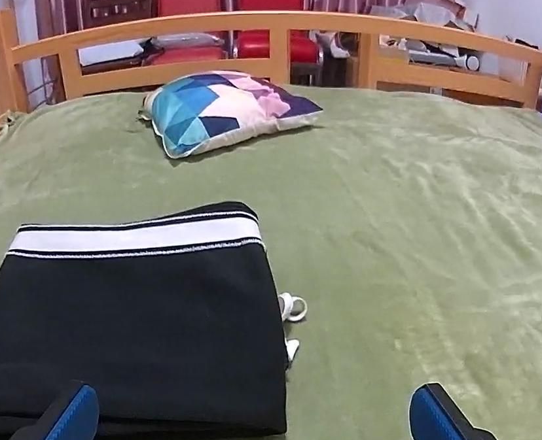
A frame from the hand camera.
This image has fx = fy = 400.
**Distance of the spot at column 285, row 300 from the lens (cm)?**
39.4

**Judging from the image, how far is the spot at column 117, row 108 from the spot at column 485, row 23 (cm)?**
194.3

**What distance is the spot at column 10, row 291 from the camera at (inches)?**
14.9

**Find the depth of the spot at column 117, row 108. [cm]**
105.5

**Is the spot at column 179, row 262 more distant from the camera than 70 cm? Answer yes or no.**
No.

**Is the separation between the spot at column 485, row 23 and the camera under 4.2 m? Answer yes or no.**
Yes.

